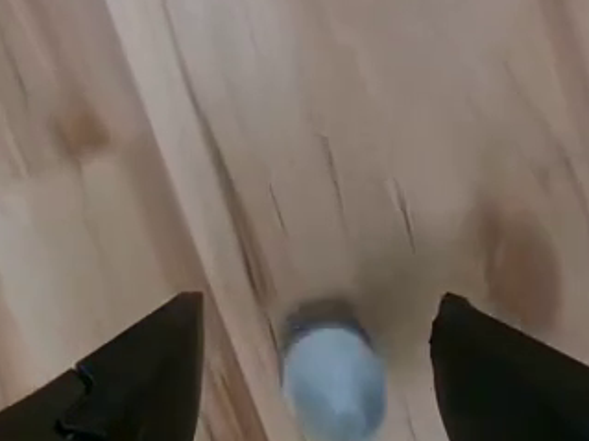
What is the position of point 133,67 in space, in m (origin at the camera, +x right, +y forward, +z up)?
(-0.035, 0.130, 0.034)

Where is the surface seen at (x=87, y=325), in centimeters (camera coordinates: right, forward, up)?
(-4.7, 13.4, -2.4)

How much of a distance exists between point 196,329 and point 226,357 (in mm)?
47

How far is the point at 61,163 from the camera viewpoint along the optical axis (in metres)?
0.131

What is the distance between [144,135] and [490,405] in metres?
0.089

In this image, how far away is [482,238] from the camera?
0.449ft

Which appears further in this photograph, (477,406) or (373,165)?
(373,165)

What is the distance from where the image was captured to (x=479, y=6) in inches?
5.23

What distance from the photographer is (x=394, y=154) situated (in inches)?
5.31

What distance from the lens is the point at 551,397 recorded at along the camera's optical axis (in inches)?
2.81

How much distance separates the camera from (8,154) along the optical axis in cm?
13.0

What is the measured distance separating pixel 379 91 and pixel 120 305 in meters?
0.075

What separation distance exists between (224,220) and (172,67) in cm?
3.6

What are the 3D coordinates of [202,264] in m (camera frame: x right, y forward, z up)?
(-0.021, 0.135, -0.010)

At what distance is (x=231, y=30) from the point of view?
0.131m

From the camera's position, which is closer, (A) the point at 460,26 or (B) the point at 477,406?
(B) the point at 477,406

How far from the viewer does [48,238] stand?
13.2 cm

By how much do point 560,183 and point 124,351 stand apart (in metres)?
0.104

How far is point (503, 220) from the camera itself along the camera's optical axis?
0.137 meters
